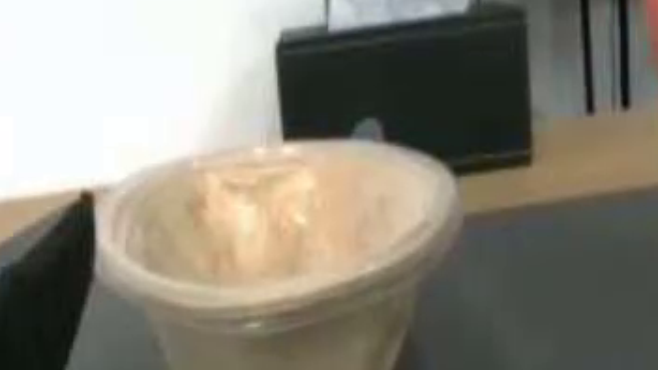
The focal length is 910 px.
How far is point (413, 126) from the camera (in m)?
0.72
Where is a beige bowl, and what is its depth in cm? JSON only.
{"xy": [257, 333], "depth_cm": 30.0}
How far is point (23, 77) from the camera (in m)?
0.87
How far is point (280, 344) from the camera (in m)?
0.32
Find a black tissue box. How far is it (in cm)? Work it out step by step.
Position in the image: (439, 85)
Endpoints: (282, 110), (528, 82)
Apparent size = sqrt((528 - 282)**2 + (110 - 82)**2) = 248 px
Actual size ~ 19.5 cm
Depth = focal length * actual size / apparent size = 910 * 19.5 / 248 = 71.6 cm
